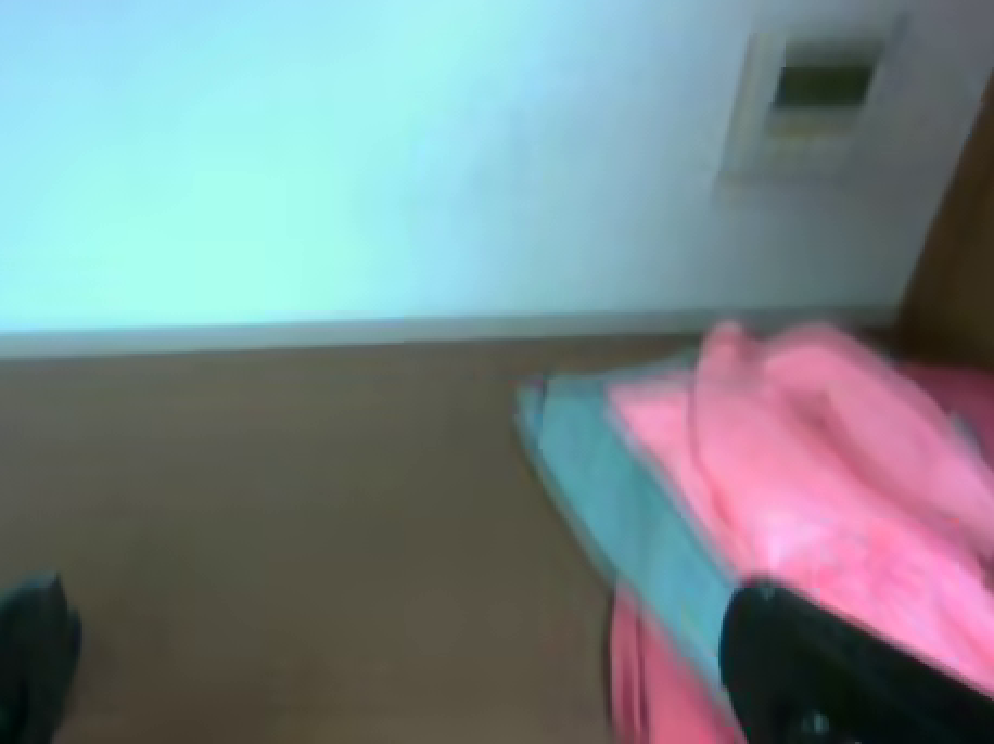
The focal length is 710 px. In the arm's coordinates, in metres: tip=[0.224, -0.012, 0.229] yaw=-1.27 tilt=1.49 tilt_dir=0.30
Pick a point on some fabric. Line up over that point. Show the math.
Fabric: at (845, 502)
Spot straight below the gripper: below the image
Offset right in the image: about 0.253 m
Offset up in the image: about 0.248 m
Image right, in the arm's axes = (cos(yaw), sin(yaw)) = (cos(-1.27), sin(-1.27)) = (0.296, -0.955)
Image up, in the arm's axes = (-sin(yaw), cos(yaw)) = (0.955, 0.296)
Move = offset right * image right + offset up * image up = 0.253 * (0.296, -0.955) + 0.248 * (0.955, 0.296) = (0.312, -0.168) m
New position = tip + move = (0.224, -0.012) + (0.312, -0.168) = (0.536, -0.180) m
Length of the move = sqrt(0.312^2 + (-0.168)^2) = 0.354 m
Lined up to begin with (within 0.02 m)? 0.354 >= 0.02, so no
